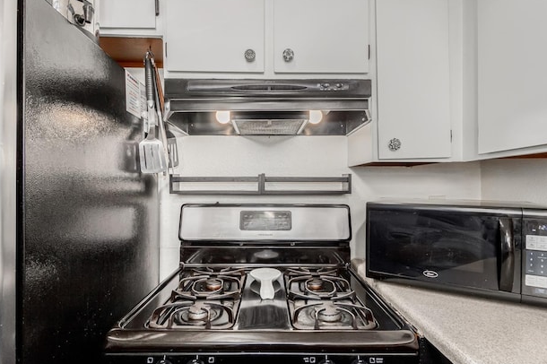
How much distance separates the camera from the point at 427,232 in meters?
1.02

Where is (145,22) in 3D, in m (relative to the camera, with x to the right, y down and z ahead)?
(-0.46, -0.58, 1.10)

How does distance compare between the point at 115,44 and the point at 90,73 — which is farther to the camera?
the point at 115,44

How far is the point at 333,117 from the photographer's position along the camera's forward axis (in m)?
1.32

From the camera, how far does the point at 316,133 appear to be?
142 cm

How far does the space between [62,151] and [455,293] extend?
1180 mm

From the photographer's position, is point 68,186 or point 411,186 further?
point 411,186

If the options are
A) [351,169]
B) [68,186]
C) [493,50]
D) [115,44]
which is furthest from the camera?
[351,169]

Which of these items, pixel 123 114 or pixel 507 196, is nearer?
pixel 123 114

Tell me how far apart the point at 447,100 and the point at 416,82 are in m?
0.14

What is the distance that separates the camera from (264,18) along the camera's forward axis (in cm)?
111

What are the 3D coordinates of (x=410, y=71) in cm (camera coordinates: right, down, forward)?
(50, -41, 113)

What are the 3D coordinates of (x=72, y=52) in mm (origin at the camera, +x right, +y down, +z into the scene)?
(-487, -313, 729)

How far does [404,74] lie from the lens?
113 centimetres

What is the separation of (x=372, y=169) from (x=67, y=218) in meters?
1.21

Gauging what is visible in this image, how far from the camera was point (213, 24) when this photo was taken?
110 cm

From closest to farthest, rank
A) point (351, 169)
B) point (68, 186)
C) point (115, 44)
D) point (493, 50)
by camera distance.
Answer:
1. point (68, 186)
2. point (493, 50)
3. point (115, 44)
4. point (351, 169)

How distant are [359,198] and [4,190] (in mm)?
1270

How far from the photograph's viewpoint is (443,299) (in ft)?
3.10

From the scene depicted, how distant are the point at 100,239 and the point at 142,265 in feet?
1.17

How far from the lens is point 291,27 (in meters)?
1.12

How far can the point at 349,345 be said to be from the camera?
72 cm

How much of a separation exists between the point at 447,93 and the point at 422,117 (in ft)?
0.43
